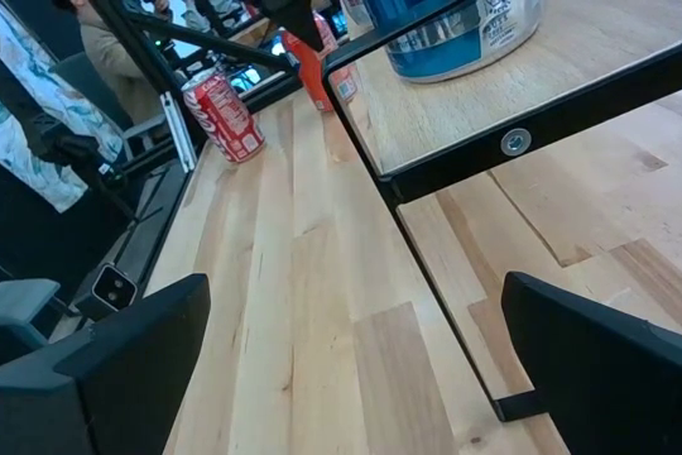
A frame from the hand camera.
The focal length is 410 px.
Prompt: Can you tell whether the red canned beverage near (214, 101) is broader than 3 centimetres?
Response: yep

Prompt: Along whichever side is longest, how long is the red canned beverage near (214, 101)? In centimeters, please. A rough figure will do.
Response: Probably 13 centimetres.

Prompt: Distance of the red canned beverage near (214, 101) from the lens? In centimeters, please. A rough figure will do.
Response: That's 55 centimetres.

